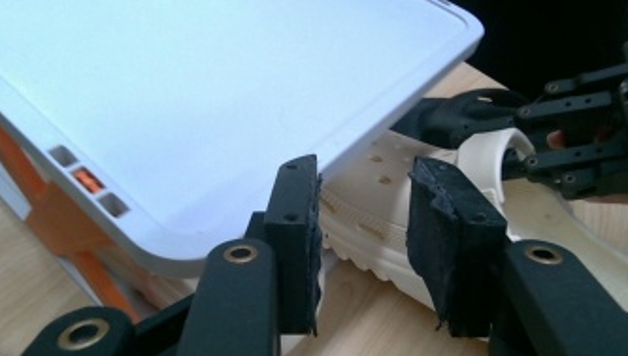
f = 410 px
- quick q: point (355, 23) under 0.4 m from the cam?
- yes
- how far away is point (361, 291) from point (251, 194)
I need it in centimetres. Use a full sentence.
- Going straight from point (251, 194) to point (361, 291) covers 19.9 cm.
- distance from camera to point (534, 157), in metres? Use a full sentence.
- The range from the camera to point (534, 157) is 0.238 m.
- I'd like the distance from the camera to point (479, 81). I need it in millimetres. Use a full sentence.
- The depth of point (479, 81) is 538 mm.
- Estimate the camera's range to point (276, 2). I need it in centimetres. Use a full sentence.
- The z-distance from the camera to point (276, 2) is 22.9 cm.
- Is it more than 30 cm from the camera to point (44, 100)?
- no
